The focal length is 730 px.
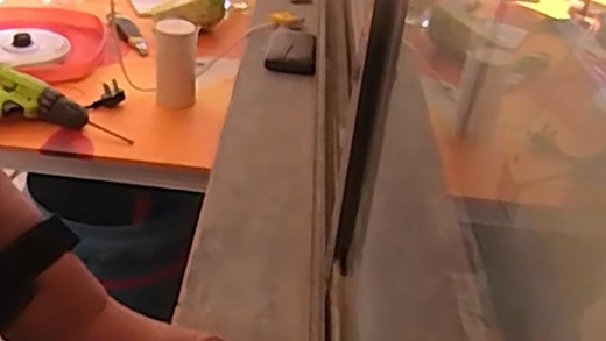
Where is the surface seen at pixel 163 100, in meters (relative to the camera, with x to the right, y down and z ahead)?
(-0.223, -0.112, 1.151)

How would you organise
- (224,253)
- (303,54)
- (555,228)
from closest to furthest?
(224,253) < (555,228) < (303,54)

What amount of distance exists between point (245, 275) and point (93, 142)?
435mm

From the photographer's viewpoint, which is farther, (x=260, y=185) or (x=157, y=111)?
(x=157, y=111)

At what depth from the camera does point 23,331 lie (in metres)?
0.367

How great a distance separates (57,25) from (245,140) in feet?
1.935

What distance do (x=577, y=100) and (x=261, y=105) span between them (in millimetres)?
486

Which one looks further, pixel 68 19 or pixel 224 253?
pixel 68 19

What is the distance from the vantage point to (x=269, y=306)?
0.637m

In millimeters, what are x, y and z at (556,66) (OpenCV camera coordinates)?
(436, -182, 1323)

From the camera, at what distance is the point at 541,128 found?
1104mm

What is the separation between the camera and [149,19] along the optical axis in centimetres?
138.6

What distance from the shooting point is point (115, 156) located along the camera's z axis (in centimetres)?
99.7

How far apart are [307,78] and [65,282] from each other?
68.9 cm

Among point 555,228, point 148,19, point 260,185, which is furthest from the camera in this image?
point 148,19

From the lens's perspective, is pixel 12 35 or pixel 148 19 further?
pixel 148 19

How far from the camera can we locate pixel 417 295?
2.275 feet

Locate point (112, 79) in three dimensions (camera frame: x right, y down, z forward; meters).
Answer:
(-0.293, -0.140, 1.098)

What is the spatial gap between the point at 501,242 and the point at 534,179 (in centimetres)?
10.5

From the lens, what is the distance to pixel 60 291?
14.66 inches

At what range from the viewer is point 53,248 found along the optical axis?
1.243 feet

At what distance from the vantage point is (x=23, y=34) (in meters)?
1.212

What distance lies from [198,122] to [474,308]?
56.0cm
